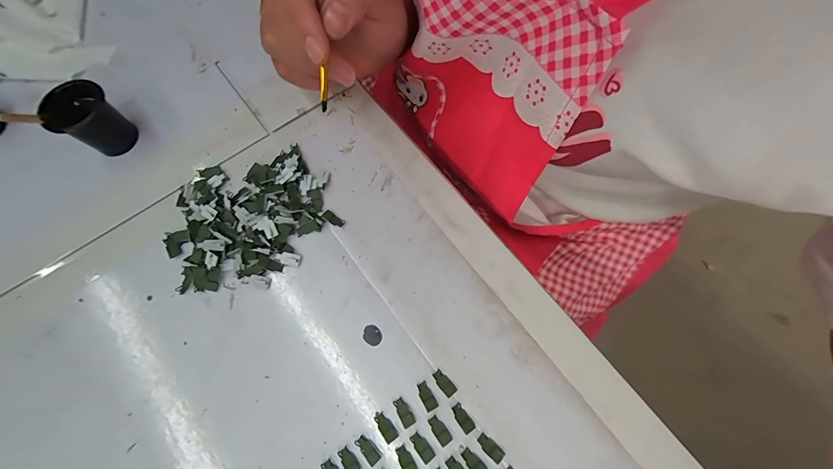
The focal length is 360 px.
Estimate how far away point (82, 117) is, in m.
0.21
